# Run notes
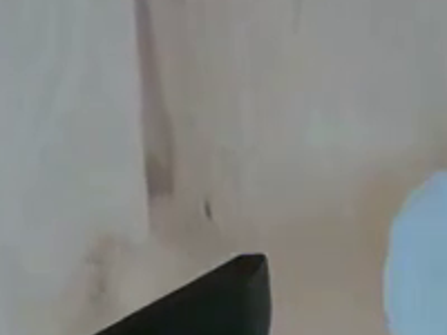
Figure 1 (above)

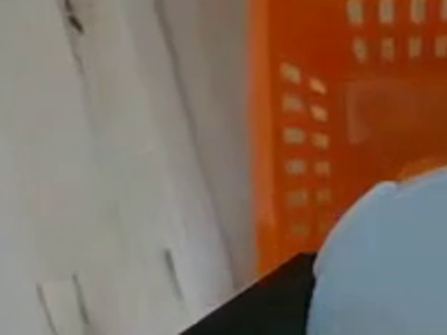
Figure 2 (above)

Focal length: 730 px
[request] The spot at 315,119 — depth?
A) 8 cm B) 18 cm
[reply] B)
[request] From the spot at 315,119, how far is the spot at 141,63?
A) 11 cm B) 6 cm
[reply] B)
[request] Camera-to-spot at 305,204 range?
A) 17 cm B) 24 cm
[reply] A)
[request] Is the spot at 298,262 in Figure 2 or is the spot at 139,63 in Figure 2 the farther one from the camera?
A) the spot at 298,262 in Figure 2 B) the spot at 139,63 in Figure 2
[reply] B)
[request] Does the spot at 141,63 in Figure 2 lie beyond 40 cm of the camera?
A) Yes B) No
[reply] B)
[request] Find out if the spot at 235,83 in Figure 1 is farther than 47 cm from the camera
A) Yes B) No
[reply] B)
